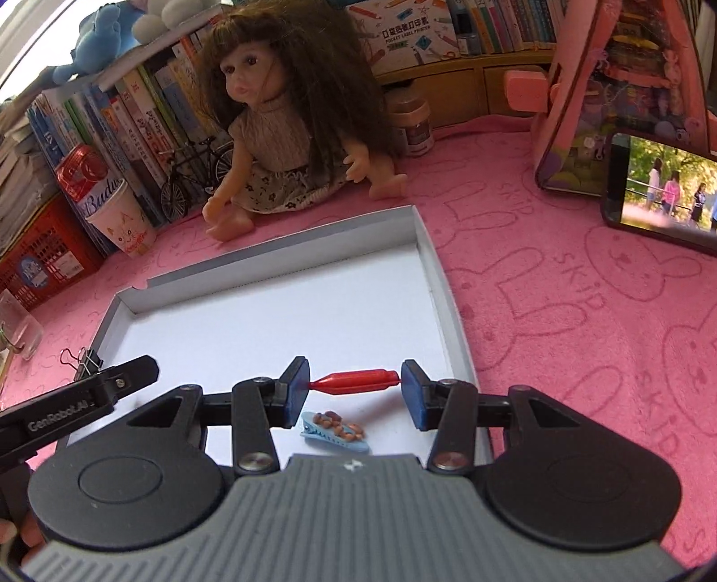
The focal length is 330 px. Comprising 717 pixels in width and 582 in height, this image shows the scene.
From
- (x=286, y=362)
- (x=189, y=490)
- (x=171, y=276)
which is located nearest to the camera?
(x=189, y=490)

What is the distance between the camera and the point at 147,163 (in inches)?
15.41

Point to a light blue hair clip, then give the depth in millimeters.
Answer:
[337, 430], 155 millimeters

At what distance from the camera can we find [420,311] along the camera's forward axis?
0.208 meters

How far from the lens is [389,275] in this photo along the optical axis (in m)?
0.236

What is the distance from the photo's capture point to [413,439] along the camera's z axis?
15.5 cm

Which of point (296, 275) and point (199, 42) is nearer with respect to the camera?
point (296, 275)

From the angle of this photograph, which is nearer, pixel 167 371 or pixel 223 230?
pixel 167 371

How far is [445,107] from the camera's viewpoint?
1.167ft

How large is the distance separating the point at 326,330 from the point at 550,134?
0.766 ft

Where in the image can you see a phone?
[663,193]

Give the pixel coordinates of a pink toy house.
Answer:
[627, 88]

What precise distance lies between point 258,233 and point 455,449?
1.008 ft

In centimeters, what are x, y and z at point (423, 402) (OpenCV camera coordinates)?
(2.1, 3.6, 9.8)

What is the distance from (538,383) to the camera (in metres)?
0.154

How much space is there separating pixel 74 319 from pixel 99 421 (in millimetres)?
248

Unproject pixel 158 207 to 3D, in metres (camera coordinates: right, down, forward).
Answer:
(-0.295, -0.118, 0.430)

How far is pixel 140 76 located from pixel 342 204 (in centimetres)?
33.9

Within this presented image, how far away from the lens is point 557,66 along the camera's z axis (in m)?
0.215

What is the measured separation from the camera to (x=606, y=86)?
16.5cm
